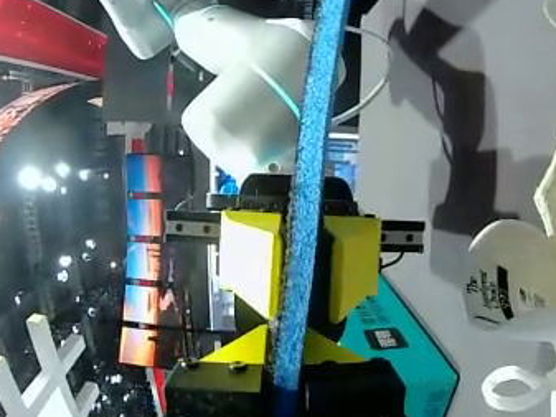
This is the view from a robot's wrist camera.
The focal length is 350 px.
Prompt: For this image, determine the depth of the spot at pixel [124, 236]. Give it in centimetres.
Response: 601.6 cm

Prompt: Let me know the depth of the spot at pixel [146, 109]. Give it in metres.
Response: 2.183 m

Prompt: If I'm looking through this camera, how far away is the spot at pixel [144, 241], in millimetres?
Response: 5938 mm

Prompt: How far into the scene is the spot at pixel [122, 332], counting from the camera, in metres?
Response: 5.883 m

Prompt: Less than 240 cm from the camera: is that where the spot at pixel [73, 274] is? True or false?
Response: false

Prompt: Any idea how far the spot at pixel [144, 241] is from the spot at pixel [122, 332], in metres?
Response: 1.837 m

